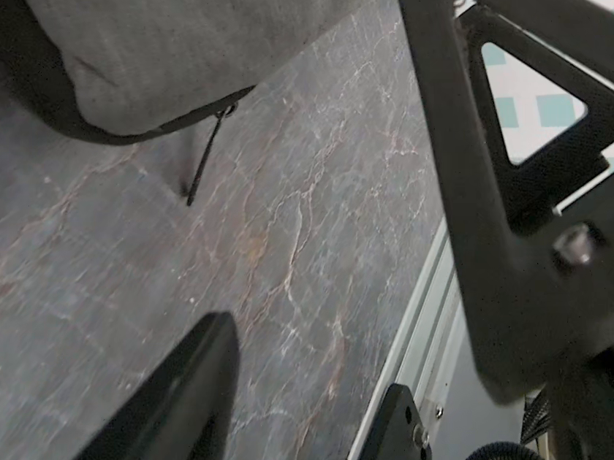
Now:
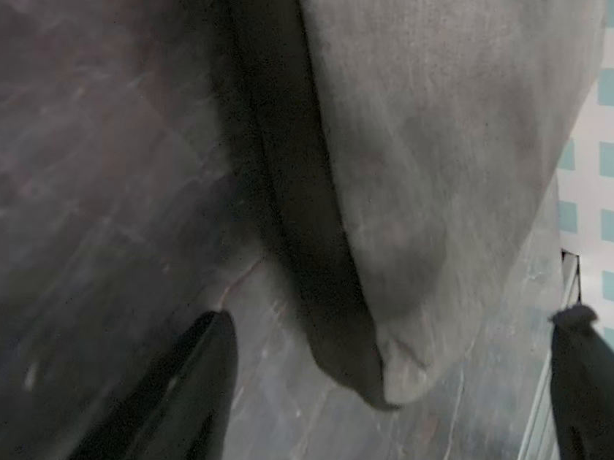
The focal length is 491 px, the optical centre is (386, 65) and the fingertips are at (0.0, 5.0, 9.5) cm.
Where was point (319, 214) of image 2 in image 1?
out of view
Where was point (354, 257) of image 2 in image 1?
out of view
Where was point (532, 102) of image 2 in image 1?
out of view
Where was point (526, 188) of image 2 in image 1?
out of view
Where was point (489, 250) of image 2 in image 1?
[222, 30]
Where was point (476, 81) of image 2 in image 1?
out of view
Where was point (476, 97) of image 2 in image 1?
out of view
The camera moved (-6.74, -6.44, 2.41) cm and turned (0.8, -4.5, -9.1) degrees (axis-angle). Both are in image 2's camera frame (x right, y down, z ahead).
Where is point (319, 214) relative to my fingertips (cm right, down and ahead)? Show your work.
In image 1: out of view, so can't triangulate
Estimated depth ≈ 9.7 cm
Right of the camera ≈ -1.3 cm
Down from the camera ≈ 2.7 cm
Offset = (right, down, depth) − fingertips = (-1.3, 2.7, 9.7) − (0.0, 5.0, 9.5) = (-1.3, -2.3, 0.2) cm
Would closing now pinch that exact spot? no
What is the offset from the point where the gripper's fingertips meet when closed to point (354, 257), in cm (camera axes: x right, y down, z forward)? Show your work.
In image 1: out of view, so can't triangulate
Estimated depth ≈ 9.8 cm
Right of the camera ≈ -0.6 cm
Down from the camera ≈ 3.6 cm
Offset = (right, down, depth) − fingertips = (-0.6, 3.6, 9.8) − (0.0, 5.0, 9.5) = (-0.6, -1.4, 0.3) cm
Would closing now pinch that exact spot? maybe
